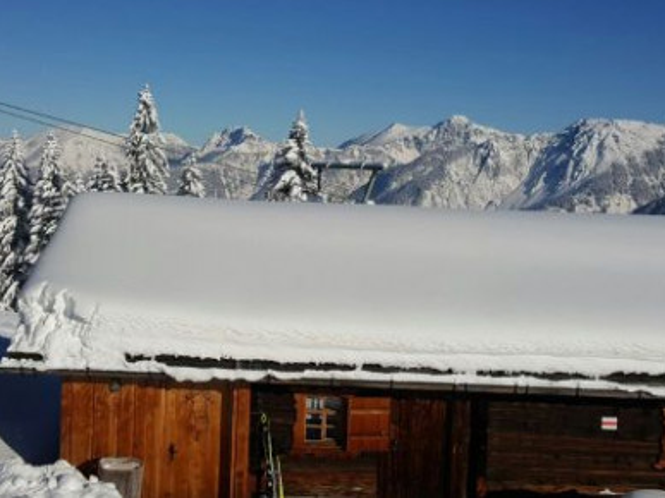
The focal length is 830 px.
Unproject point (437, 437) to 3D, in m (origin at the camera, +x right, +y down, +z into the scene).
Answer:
(1.59, 2.84, 12.50)

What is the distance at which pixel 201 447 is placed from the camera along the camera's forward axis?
1181cm

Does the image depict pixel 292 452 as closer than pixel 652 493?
No

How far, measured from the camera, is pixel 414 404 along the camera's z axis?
12413mm

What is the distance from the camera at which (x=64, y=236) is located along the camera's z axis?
1337 centimetres

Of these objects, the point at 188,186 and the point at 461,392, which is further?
the point at 188,186

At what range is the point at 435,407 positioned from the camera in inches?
489

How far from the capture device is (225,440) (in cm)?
1184

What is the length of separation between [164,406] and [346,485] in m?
3.04

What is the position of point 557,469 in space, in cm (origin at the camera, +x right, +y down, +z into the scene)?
(347, 340, 1270)

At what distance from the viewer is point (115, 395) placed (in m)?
11.6

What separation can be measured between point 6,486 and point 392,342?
5.13 metres

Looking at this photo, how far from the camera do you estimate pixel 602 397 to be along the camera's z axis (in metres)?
11.4

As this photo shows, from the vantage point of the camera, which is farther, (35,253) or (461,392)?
(35,253)

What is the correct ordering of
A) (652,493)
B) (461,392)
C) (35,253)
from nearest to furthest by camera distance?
(652,493)
(461,392)
(35,253)

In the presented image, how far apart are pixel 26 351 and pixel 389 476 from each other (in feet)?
18.1

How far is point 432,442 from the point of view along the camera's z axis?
12491 millimetres

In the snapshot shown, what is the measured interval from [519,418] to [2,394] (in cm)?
855

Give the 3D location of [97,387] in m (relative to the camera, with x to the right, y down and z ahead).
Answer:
(-3.23, 1.90, 11.53)

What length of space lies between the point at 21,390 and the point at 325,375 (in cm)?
636

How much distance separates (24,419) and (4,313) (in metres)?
16.3

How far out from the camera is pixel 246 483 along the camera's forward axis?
1207 centimetres

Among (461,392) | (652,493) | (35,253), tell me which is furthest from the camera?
(35,253)
